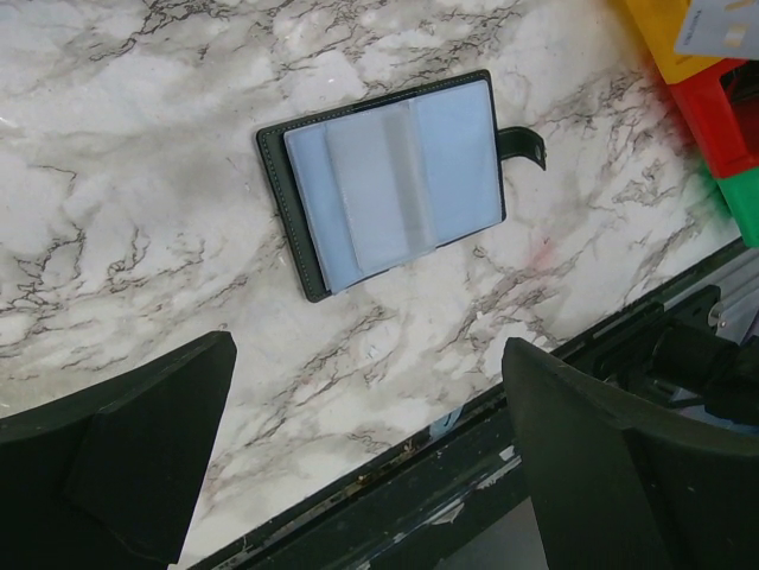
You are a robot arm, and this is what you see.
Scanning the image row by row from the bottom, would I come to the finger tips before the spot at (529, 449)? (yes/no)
No.
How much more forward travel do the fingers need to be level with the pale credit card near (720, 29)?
About 7.5 inches.
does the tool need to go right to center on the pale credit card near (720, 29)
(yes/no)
Yes.
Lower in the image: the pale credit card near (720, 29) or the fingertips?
The fingertips.
